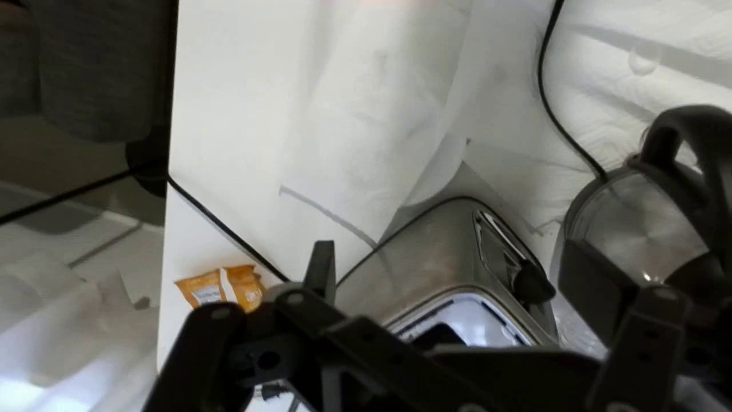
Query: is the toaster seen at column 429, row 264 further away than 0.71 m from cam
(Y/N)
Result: N.
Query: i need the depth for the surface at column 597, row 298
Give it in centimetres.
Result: About 13.4 cm.
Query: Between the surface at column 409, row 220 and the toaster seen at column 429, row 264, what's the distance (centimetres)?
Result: It comes to 12.8 cm.
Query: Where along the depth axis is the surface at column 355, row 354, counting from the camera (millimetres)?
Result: Somewhere near 85 mm.
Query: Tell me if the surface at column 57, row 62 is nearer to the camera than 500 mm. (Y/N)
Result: N.
